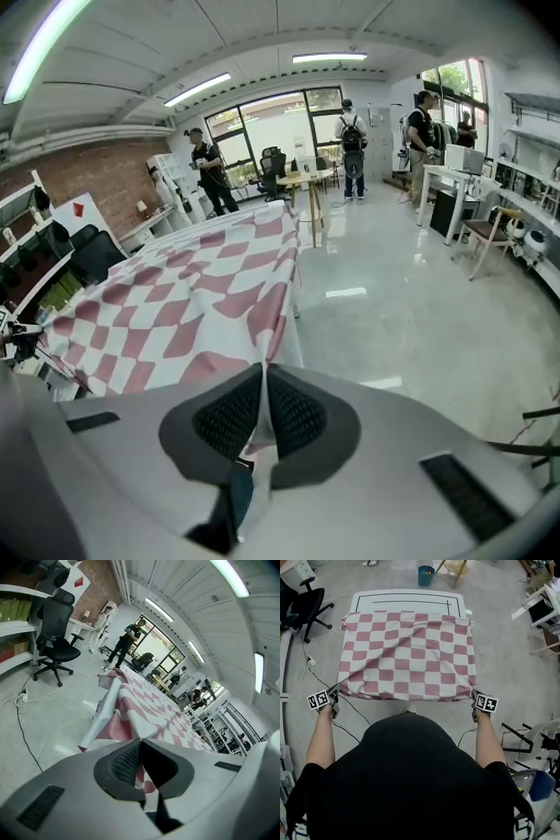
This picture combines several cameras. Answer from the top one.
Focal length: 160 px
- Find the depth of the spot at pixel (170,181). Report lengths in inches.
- 106.7 inches
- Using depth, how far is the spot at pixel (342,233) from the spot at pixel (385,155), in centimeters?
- 366.2 centimeters
